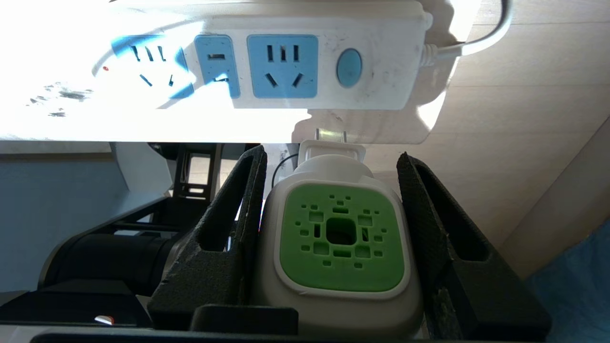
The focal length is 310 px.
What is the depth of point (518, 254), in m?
1.52
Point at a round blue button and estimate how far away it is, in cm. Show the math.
Position in the image: (350, 61)
Endpoints: (349, 48), (349, 87)
Apparent span = 87 − 48 = 39 px
Actual span ≈ 2.0 cm
Distance from the camera = focal length × actual span / apparent span = 310 × 2.0 / 39 = 15.9 cm
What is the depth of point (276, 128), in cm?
21.2
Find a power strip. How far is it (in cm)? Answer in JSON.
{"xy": [284, 54], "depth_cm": 15.4}
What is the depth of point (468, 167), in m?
1.30
